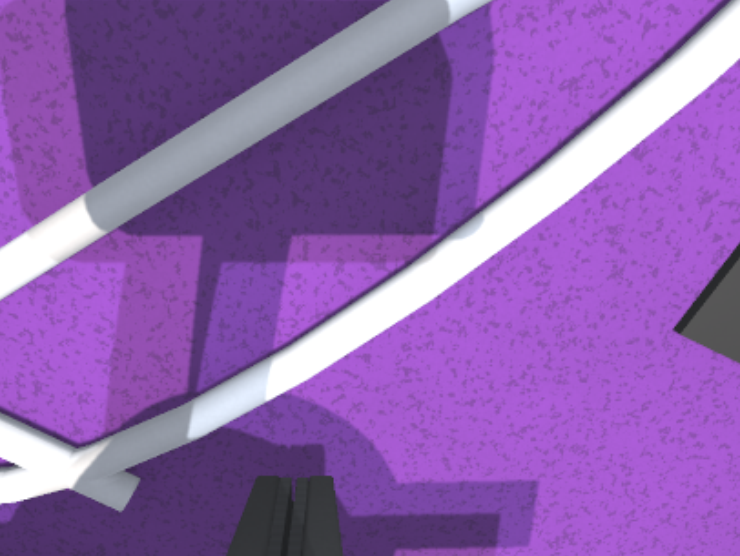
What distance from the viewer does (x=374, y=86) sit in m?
0.082

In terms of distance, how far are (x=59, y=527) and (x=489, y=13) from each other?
0.128m

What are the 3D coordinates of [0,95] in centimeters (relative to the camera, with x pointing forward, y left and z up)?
(7.8, 5.7, 2.8)

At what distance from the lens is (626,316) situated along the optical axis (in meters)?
0.098

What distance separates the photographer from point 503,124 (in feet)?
0.280

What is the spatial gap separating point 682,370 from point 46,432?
0.410ft

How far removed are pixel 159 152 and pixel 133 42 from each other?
1.7 centimetres

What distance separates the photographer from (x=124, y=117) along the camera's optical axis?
81 mm

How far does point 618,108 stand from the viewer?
0.266 feet

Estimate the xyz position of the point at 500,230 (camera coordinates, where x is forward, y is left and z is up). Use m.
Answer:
(0.084, -0.020, 0.007)

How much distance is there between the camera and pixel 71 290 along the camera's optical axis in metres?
0.089

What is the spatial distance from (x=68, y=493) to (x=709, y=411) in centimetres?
13.2

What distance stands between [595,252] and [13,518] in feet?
0.422

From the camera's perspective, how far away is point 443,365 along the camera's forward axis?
3.89 inches

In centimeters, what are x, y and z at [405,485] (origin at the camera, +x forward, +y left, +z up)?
(10.7, -0.7, -4.4)

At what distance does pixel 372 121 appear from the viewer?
8.4cm

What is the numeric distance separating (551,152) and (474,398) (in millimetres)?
47

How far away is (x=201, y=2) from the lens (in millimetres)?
76
